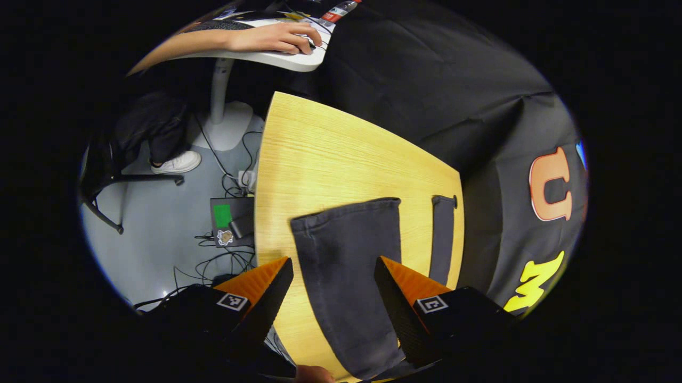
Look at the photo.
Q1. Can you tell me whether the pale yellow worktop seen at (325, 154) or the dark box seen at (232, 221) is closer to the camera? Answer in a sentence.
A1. The pale yellow worktop is closest.

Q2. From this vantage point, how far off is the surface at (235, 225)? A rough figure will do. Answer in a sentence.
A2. Its depth is about 16 inches.

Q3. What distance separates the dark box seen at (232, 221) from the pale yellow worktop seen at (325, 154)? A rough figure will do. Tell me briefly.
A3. Roughly 14 inches in a straight line.

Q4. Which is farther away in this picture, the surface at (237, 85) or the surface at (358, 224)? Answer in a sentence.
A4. It's the surface at (237, 85).

